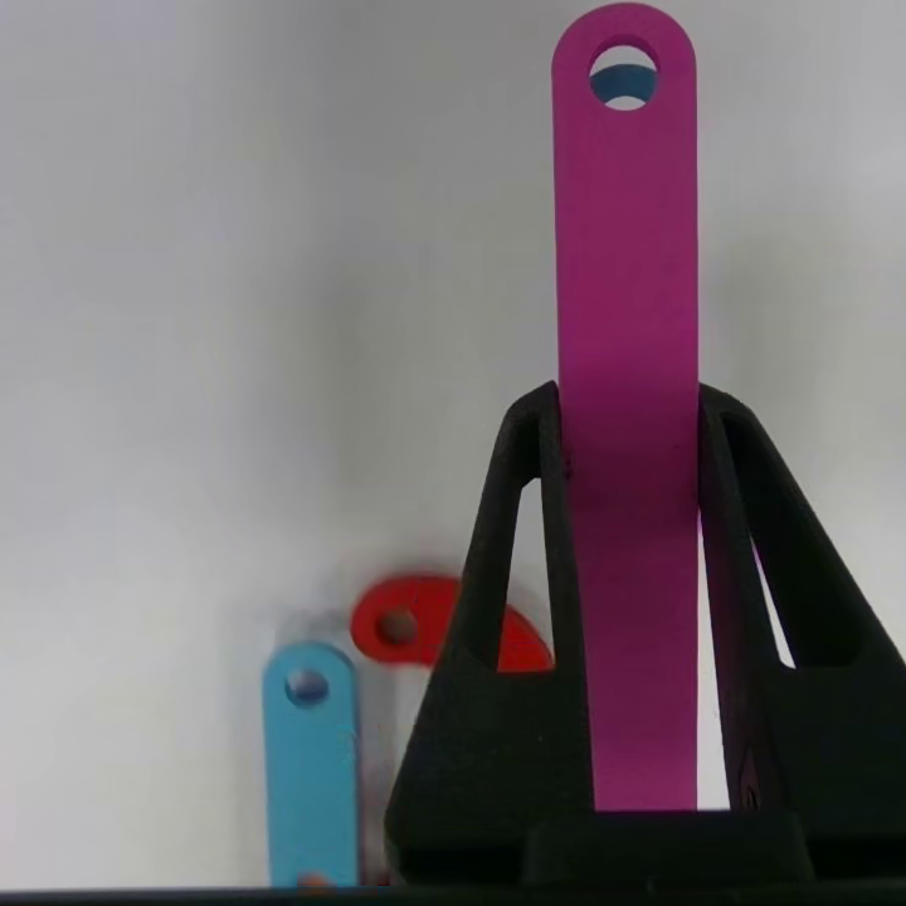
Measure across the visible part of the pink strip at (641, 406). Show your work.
Actual size ≈ 1.9 cm
Edges: (561, 408), (697, 406)
Size in pixels = √((697 - 561)² + (408 - 406)²) = 136 px
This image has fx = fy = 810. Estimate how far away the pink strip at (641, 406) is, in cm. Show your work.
Depth = focal length × actual size / size in pixels = 810 × 1.9 / 136 = 11.3 cm
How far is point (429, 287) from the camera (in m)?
0.18
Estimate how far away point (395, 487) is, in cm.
18.6
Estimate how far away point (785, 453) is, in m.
0.19
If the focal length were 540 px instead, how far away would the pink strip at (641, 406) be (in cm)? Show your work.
Depth = focal length × actual size / size in pixels = 540 × 1.9 / 136 = 7.5 cm
